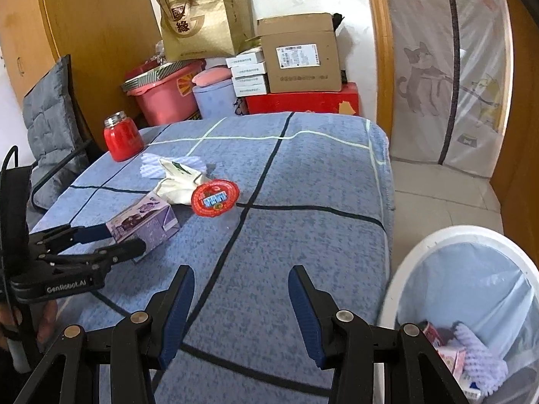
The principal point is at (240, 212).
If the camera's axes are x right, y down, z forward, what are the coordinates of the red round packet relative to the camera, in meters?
(-0.021, -0.016, 0.223)
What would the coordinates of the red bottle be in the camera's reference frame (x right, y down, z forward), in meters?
(-0.255, -0.162, 0.456)
